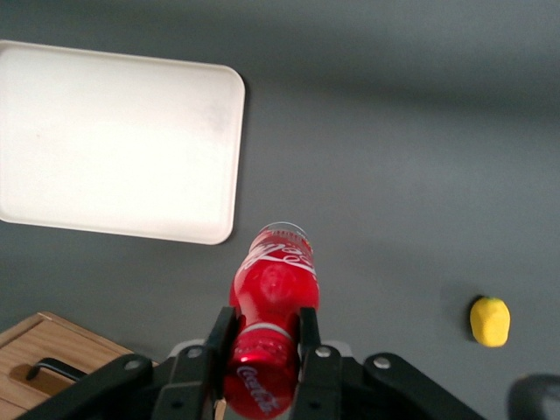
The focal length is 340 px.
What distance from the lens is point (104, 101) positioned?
19.93 inches

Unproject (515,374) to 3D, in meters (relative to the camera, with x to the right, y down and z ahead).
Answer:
(0.403, 0.285, 0.581)

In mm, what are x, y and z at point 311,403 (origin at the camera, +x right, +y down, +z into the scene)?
(6, 45, 77)

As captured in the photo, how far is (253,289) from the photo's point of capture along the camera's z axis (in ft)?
0.539

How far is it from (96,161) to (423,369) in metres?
0.638

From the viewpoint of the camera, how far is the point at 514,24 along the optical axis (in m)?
0.502

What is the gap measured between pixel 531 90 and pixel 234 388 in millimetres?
615

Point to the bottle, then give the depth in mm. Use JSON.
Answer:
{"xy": [275, 278], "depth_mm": 169}

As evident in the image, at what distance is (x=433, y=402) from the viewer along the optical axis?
83 mm

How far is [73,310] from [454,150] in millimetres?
670

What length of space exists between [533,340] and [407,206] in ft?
1.075

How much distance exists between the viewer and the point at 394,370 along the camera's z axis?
97 millimetres

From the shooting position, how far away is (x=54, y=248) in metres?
0.538

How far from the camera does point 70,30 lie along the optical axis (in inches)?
19.37

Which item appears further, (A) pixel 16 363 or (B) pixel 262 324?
(A) pixel 16 363

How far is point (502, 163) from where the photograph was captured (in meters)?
0.529

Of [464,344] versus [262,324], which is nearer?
[262,324]

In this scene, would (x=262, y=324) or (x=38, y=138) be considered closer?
(x=262, y=324)
